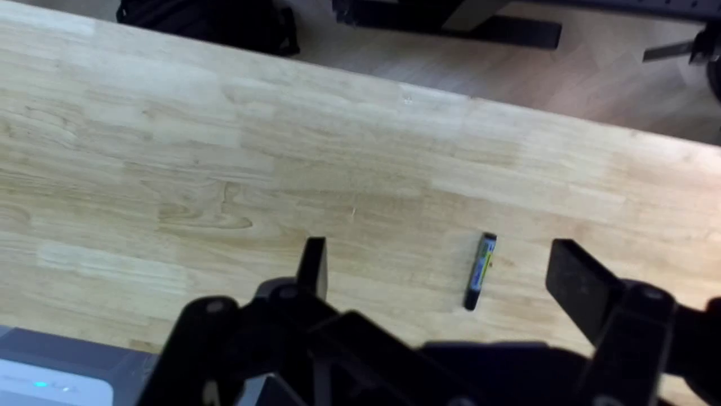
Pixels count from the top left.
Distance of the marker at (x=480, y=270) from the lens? From where the picture was taken, the marker at (x=480, y=270) is about 62.2 cm away.
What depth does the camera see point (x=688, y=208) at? Seen from the camera, point (x=688, y=208) lies at a depth of 59.7 cm.
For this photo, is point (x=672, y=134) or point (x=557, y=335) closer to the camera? Point (x=672, y=134) and point (x=557, y=335) differ in depth, and the closer of them is point (x=557, y=335).
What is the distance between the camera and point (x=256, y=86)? Relative to the camera, point (x=256, y=86) sits at a depth of 58.1 cm.
